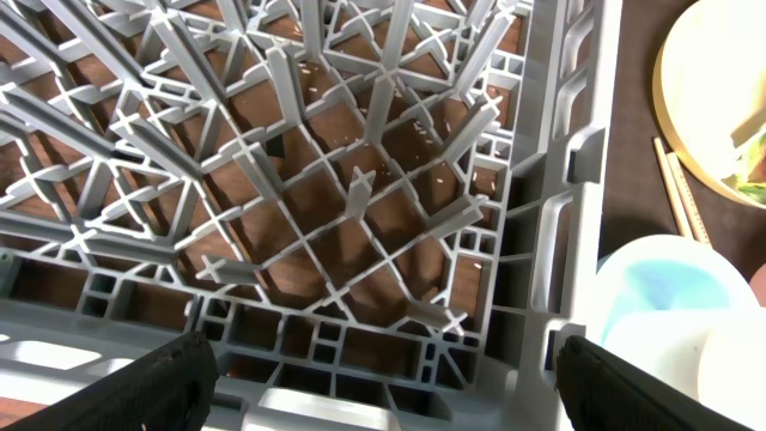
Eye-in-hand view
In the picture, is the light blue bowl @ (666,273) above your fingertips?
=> Yes.
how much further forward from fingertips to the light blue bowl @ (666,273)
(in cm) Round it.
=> The light blue bowl @ (666,273): 13 centimeters.
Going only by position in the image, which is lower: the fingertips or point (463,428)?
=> Point (463,428) is lower in the image.
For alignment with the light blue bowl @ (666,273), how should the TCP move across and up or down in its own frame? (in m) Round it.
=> It's 0.17 meters right and 0.07 meters down in the gripper's frame.
